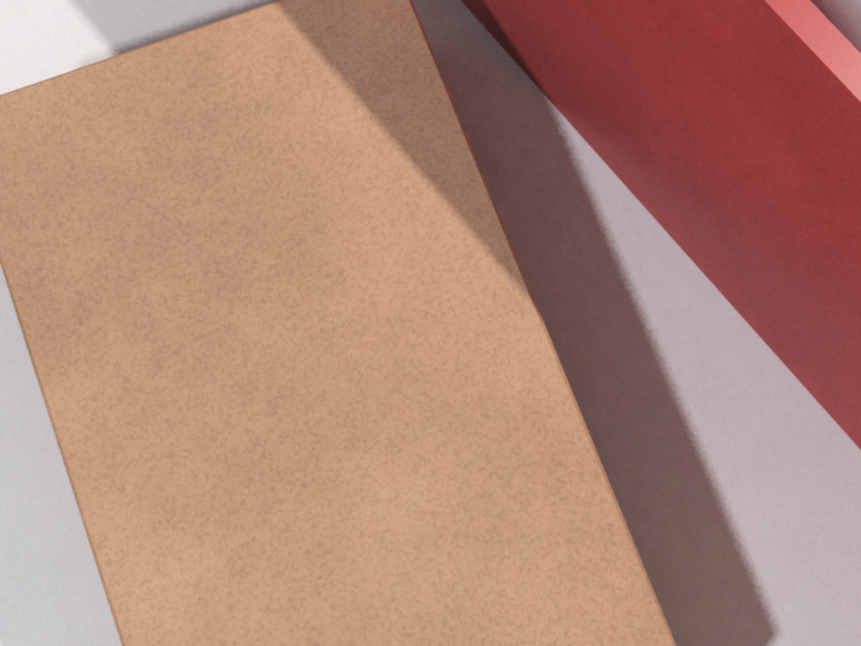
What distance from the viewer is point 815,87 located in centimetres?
25.7

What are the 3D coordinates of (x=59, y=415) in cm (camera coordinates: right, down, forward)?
(-7.8, 1.9, 30.8)

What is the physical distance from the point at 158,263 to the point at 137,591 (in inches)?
2.74

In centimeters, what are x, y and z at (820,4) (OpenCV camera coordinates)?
(9.1, -7.4, 34.4)

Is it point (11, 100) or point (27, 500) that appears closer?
point (11, 100)

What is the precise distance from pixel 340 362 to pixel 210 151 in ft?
0.182

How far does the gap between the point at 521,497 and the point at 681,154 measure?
8.5 cm

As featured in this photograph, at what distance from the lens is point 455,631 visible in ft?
0.976

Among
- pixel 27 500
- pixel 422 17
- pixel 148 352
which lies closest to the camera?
pixel 148 352

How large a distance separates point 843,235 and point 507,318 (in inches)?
2.82

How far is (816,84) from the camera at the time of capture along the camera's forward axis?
0.839 ft

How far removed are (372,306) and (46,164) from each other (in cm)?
7.8

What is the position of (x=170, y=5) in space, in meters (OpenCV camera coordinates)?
(-0.068, -0.082, 0.382)

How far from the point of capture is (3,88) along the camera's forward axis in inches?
14.80

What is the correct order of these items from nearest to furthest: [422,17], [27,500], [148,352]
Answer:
[148,352], [27,500], [422,17]

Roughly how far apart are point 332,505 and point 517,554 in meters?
0.039

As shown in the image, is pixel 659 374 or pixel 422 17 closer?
pixel 659 374

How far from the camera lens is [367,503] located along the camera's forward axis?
30.4cm

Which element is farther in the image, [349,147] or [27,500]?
[27,500]

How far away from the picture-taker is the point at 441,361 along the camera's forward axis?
311 mm

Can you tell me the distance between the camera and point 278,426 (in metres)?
0.308

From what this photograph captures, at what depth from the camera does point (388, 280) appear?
1.036 ft

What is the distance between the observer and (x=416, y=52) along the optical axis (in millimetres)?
329
